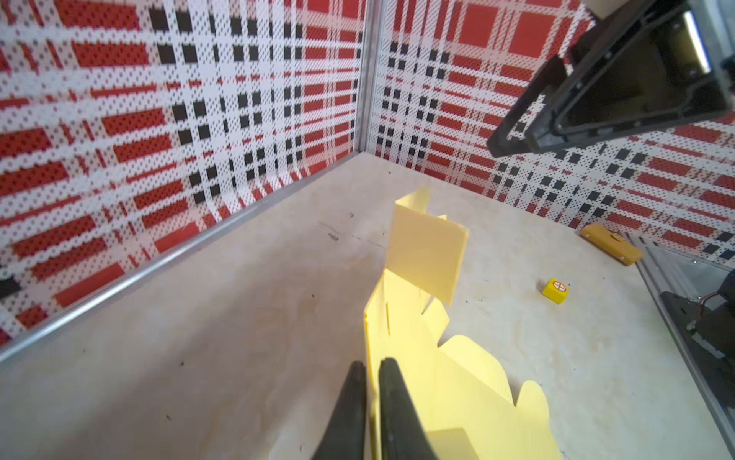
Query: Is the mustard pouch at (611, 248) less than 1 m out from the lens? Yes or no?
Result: Yes
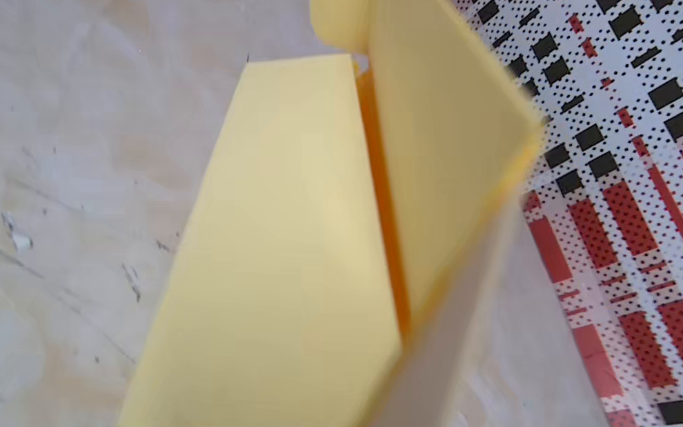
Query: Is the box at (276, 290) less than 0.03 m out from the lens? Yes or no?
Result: No
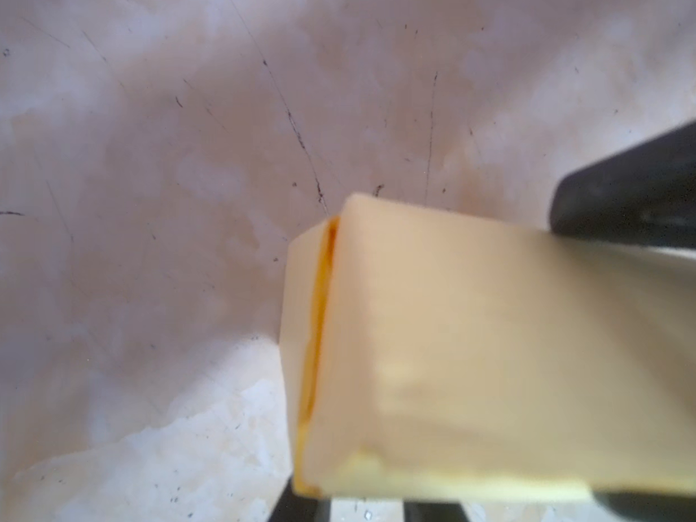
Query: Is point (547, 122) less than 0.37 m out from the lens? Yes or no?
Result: Yes
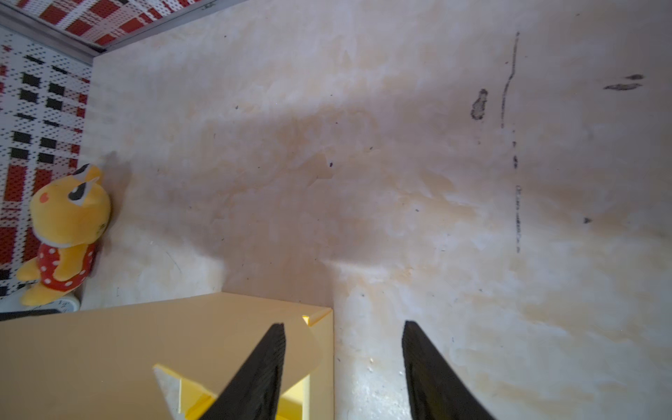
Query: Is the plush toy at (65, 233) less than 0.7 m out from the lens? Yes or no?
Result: Yes
